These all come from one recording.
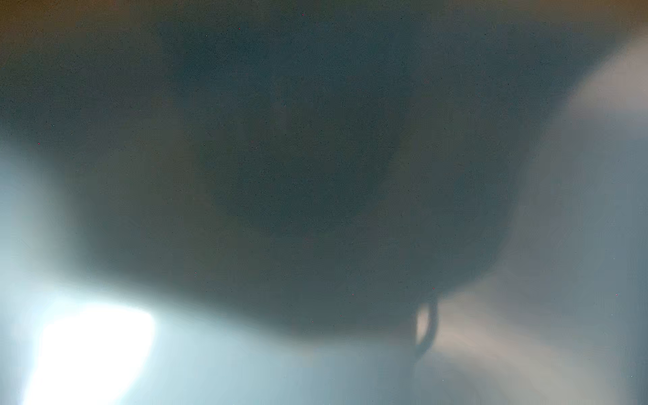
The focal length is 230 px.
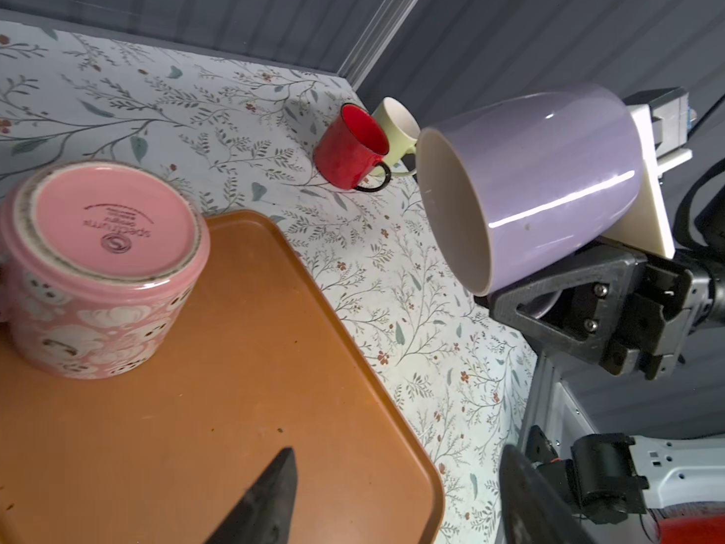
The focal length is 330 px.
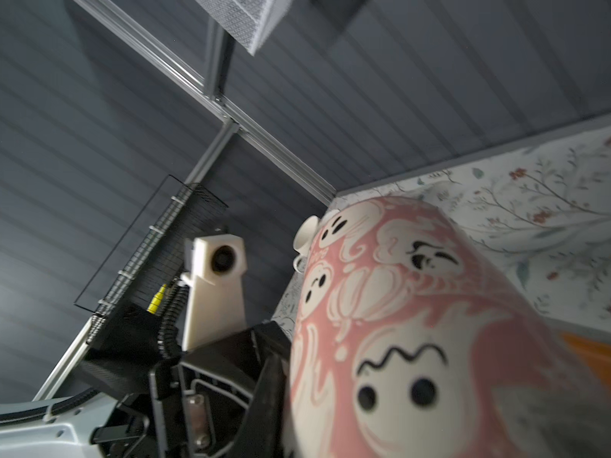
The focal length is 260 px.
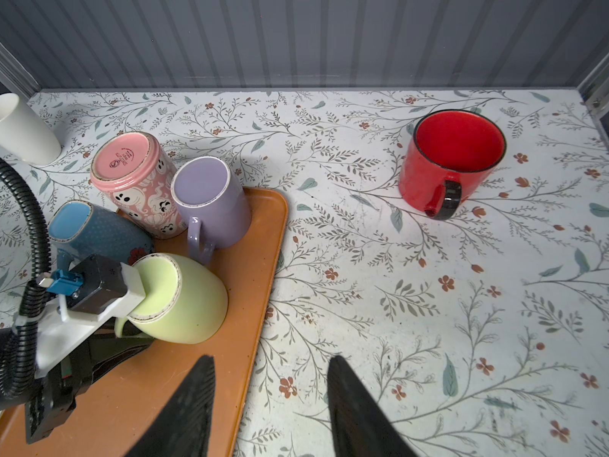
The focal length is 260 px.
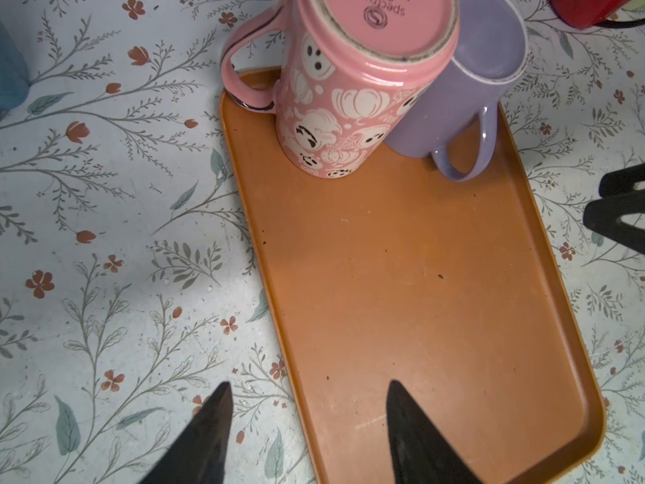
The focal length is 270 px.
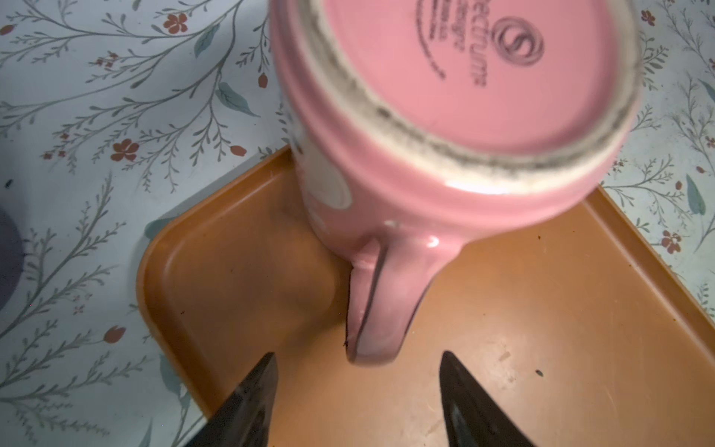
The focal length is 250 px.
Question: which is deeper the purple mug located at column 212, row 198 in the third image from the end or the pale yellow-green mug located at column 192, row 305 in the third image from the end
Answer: the purple mug

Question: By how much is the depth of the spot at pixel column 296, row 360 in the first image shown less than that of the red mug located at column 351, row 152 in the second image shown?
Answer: 409 mm

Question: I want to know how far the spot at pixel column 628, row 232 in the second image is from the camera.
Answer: approx. 188 mm

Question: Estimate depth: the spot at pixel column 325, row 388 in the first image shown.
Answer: approx. 58 mm

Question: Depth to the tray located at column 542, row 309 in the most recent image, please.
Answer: approx. 166 mm

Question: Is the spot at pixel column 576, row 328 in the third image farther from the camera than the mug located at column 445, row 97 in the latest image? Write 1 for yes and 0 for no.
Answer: 1

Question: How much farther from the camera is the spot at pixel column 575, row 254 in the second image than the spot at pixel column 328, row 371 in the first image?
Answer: 118 mm

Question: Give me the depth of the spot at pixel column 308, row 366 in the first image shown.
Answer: approx. 71 mm

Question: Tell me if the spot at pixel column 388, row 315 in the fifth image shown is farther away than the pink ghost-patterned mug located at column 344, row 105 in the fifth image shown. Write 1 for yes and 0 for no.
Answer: 1

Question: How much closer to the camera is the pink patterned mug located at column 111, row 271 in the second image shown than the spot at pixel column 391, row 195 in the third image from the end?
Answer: 194 mm

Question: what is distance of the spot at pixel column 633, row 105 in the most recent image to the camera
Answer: approx. 50 mm

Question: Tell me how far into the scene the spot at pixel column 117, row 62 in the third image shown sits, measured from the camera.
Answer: approx. 634 mm

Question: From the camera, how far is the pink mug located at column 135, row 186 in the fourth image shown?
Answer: approx. 262 mm

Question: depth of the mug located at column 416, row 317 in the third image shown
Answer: approx. 61 mm

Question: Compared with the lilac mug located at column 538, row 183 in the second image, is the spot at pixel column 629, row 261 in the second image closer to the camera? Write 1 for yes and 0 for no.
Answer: 0

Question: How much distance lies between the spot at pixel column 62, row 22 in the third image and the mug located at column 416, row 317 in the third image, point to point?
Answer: approx. 951 mm

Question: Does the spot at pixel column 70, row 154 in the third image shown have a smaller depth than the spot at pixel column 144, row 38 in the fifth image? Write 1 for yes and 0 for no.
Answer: 0

